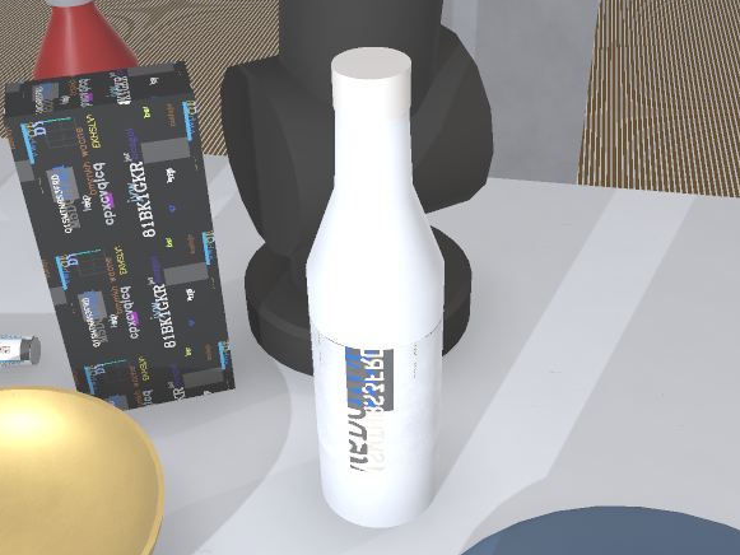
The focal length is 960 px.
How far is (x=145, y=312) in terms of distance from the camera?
20.02 inches

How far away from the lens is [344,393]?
0.425 metres

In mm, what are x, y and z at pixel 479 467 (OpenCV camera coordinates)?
(57, 100, 504)

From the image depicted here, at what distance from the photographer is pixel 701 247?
663mm

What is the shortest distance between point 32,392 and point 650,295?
380mm

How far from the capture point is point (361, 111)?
0.357 meters

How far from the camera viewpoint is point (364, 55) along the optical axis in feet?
1.203

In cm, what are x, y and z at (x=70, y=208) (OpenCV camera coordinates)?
(-14.4, -3.3, 46.2)

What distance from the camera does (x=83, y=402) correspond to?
486 millimetres

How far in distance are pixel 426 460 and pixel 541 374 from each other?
129 millimetres

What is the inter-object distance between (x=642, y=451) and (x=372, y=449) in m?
0.160

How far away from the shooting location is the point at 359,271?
0.388m

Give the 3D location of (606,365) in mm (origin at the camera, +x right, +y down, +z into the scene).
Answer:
(139, 52, 567)

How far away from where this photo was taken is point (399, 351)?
0.408 meters

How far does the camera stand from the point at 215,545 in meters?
0.466
